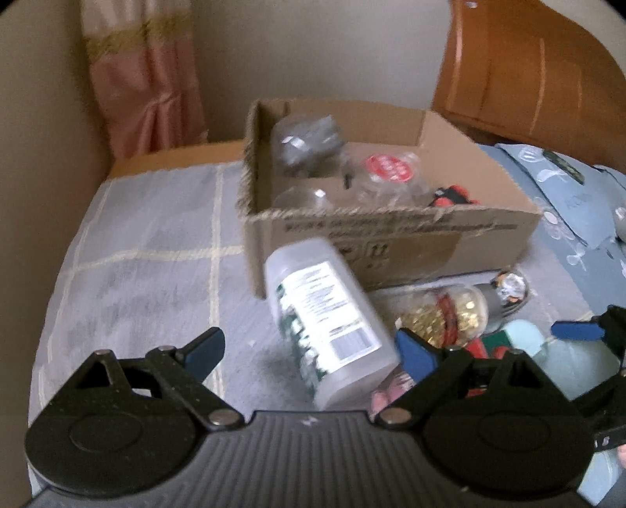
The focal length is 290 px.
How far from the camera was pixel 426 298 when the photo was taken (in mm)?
171

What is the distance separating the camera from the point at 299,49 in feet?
2.263

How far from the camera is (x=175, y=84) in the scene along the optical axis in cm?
49.5

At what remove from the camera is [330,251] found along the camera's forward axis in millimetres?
166

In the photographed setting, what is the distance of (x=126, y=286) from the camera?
202 millimetres

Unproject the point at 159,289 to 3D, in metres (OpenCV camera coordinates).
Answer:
(-0.117, 0.021, 0.206)

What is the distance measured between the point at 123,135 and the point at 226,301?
1.879 feet

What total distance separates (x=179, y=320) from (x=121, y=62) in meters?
0.535

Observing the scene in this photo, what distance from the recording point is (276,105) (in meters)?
0.330

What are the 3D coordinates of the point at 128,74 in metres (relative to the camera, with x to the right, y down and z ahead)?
(-0.357, -0.371, 0.401)

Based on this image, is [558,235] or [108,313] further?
[558,235]

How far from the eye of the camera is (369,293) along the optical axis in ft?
0.732

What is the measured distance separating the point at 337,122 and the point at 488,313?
12.04 inches

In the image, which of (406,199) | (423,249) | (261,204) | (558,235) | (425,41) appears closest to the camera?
(423,249)

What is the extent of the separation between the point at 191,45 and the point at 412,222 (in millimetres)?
671

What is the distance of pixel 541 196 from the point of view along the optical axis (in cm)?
59.1

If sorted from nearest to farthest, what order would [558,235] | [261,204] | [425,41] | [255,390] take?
[255,390] → [261,204] → [558,235] → [425,41]

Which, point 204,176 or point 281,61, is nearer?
point 204,176

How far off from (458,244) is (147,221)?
0.279m

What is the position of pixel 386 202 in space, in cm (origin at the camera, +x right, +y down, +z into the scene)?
(6.3, -5.0, 23.3)

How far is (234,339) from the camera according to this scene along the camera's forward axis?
0.620 ft

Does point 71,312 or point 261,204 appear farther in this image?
point 261,204
